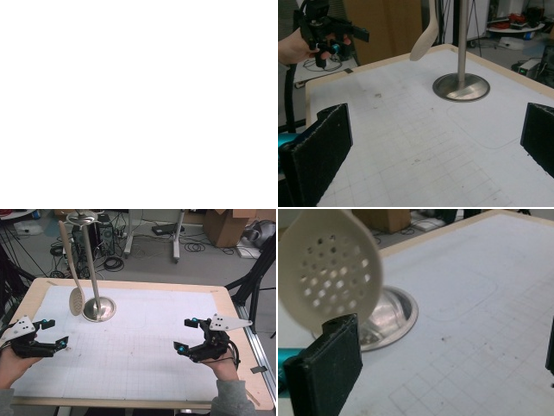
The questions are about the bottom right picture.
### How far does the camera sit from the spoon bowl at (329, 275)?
It's 8.9 inches away.

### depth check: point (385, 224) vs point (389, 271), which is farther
That's point (385, 224).

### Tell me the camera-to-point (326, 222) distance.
Looks like 8.3 inches.

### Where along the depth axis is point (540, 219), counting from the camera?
The depth is 27.4 inches.

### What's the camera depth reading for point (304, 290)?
It's roughly 8.8 inches from the lens.

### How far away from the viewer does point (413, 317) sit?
Somewhere near 13.3 inches.

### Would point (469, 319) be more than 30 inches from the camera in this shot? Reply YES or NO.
NO

